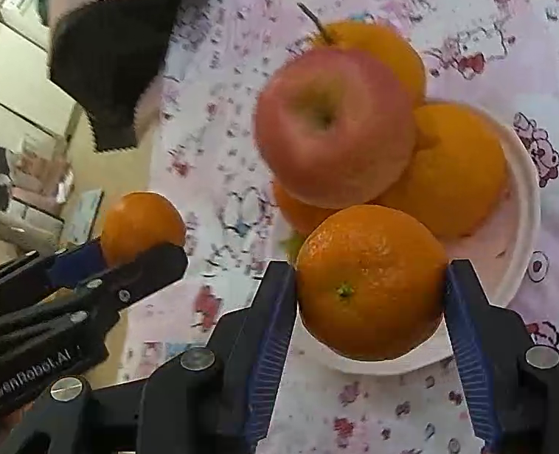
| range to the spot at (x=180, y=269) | 214 millimetres |
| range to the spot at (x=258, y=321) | 97 millimetres |
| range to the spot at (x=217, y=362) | 84 millimetres |
